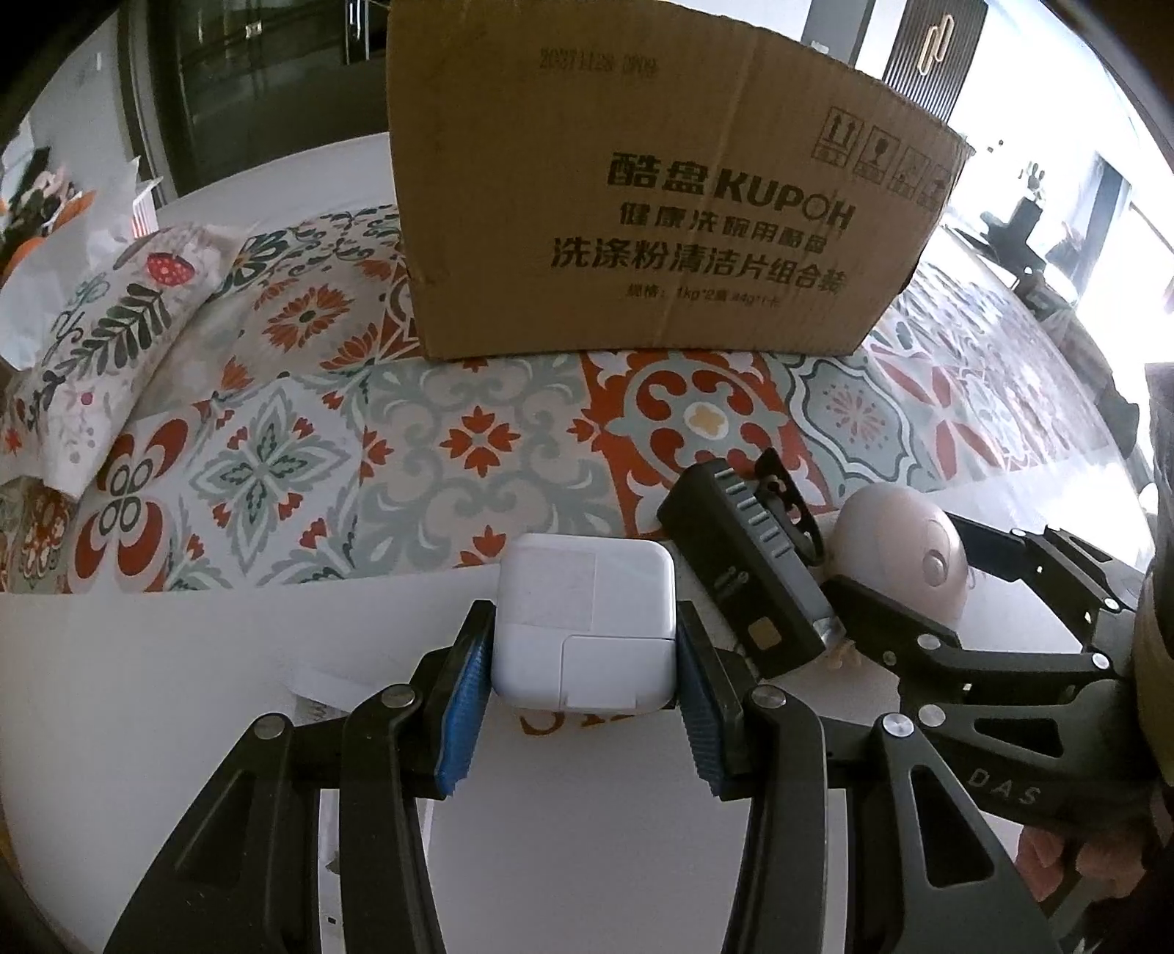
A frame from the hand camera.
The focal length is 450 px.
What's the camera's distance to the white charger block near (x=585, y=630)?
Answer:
9.8 centimetres.
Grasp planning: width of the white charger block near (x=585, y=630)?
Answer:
4.1 centimetres.
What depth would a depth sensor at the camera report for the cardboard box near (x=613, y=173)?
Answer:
11.4 centimetres.
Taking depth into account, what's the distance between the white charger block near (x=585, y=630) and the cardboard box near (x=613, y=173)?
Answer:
13.2 centimetres.
